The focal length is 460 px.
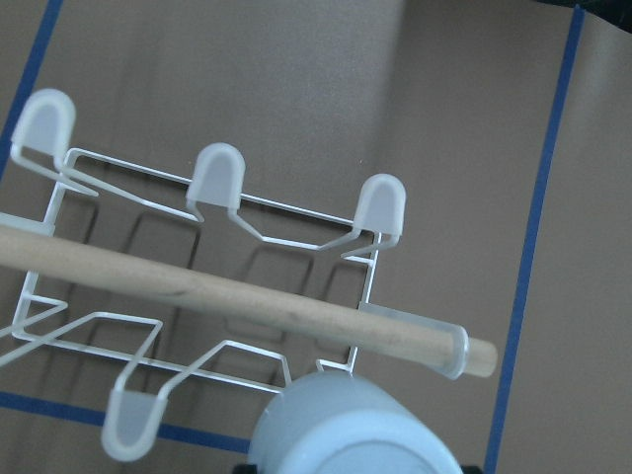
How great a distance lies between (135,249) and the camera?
1.056ft

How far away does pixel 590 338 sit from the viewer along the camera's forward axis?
0.366 m

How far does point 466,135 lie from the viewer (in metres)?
0.368

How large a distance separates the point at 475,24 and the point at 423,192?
15.1 centimetres

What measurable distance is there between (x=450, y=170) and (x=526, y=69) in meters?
0.113

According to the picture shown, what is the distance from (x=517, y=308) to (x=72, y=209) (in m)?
0.340

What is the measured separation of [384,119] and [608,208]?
20.3 centimetres

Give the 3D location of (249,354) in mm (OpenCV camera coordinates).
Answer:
(-48, 85, 326)

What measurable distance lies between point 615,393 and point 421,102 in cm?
28.1

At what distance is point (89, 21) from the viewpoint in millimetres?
336

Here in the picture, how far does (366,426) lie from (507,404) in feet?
0.868

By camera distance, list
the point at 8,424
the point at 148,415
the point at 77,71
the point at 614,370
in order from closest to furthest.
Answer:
the point at 148,415 < the point at 8,424 < the point at 77,71 < the point at 614,370

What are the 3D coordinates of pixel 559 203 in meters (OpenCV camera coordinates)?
(0.198, -0.026, 0.373)

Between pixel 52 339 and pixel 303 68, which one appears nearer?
pixel 52 339

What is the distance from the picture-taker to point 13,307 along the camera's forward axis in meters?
0.310

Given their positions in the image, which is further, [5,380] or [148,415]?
[5,380]

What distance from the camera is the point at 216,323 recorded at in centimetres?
32.5

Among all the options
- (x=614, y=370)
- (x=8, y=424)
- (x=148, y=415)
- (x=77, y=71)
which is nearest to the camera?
(x=148, y=415)

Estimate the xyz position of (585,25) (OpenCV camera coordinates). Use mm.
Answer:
(232, -182, 394)

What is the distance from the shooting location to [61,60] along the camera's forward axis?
330 millimetres

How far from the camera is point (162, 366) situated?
31.0cm

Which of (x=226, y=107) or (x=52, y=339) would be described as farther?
(x=226, y=107)

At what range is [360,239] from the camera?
0.344 meters
